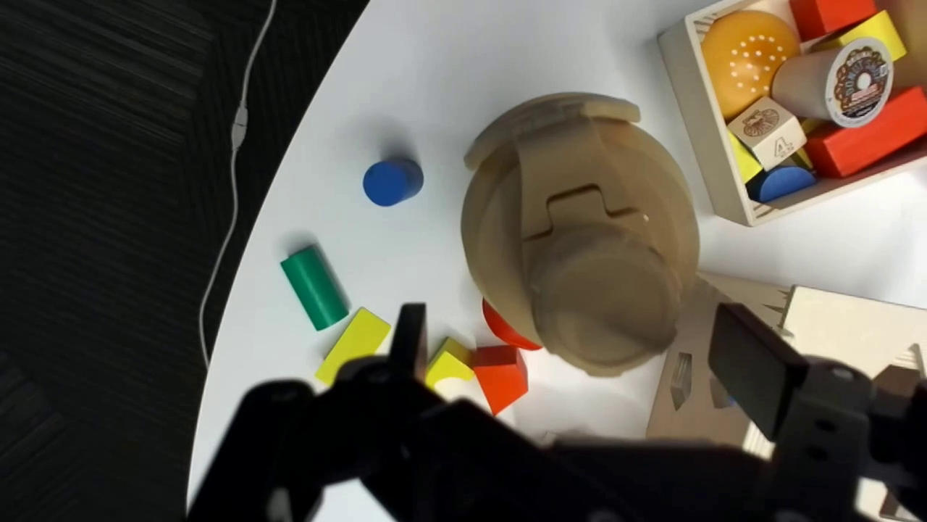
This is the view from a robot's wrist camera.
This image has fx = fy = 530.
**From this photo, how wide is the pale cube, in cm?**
roughly 4.1 cm

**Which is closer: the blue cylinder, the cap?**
The cap sits closer.

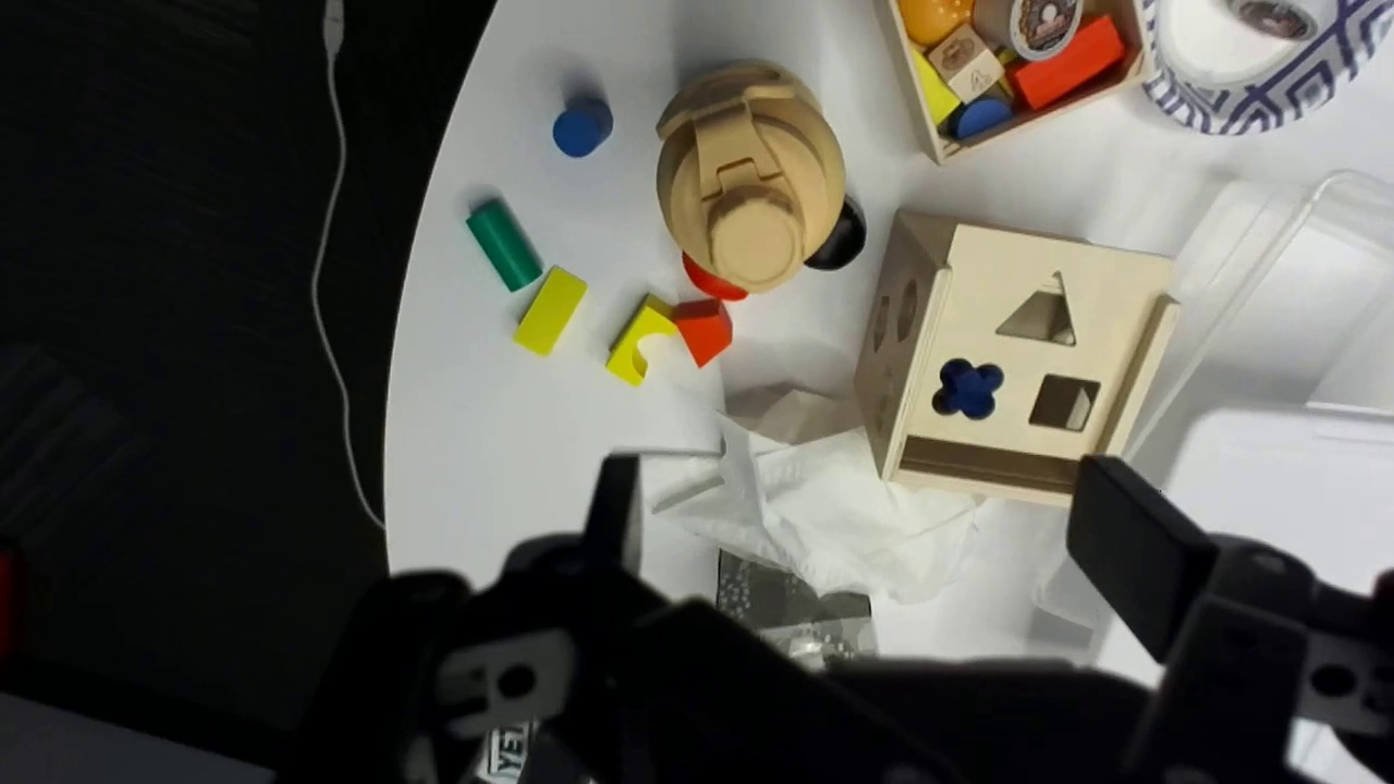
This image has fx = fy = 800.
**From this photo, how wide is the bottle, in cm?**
roughly 8.7 cm

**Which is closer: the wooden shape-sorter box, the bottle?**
The bottle sits closer.

